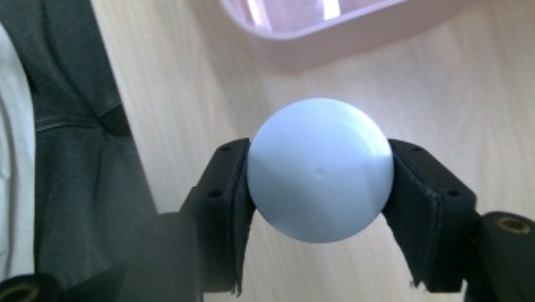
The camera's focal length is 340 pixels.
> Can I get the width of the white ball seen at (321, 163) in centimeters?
around 3.8 cm
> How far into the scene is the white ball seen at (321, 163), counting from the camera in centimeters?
around 8.8 cm
